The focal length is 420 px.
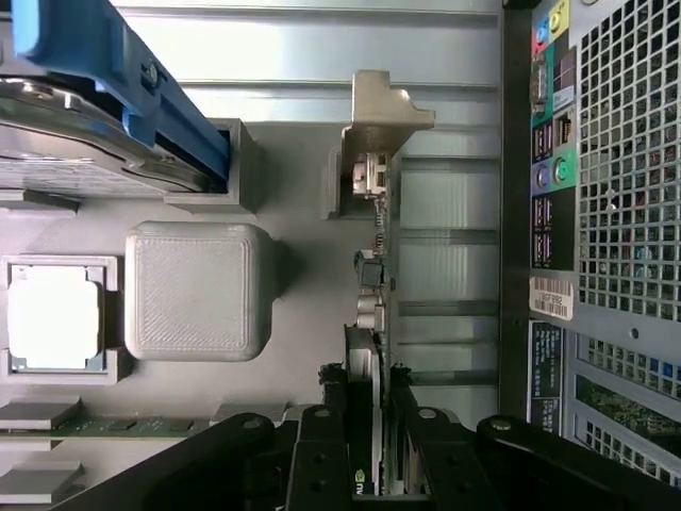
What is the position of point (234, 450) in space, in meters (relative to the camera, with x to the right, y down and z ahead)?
(-0.023, 0.042, 0.092)

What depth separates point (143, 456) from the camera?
22.2 cm

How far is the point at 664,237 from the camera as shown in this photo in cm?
13.3

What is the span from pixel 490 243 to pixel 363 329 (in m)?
0.11

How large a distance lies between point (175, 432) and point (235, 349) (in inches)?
5.91

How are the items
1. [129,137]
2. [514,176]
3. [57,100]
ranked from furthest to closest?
[514,176]
[129,137]
[57,100]

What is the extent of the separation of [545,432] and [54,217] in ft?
0.79

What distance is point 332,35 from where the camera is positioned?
22.7 centimetres

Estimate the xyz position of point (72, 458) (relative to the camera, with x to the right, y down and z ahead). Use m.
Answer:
(-0.142, 0.106, 0.221)

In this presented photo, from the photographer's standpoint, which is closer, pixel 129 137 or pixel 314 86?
pixel 129 137

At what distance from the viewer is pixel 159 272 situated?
0.08 metres

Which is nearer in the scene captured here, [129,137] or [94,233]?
[129,137]

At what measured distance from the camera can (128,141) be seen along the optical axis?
0.10 meters

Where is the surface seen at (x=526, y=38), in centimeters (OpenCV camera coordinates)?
(9.5, -11.3, 21.2)

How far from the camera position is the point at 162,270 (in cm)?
8.2

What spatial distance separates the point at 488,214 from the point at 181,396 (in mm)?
194

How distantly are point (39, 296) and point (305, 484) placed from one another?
0.19 metres

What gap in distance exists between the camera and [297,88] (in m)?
0.23

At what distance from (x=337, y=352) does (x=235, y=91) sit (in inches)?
6.01

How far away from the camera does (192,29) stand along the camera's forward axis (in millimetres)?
225

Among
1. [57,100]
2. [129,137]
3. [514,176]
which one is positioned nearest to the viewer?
[57,100]

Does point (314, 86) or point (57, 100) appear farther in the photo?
point (314, 86)

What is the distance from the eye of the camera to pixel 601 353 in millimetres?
187
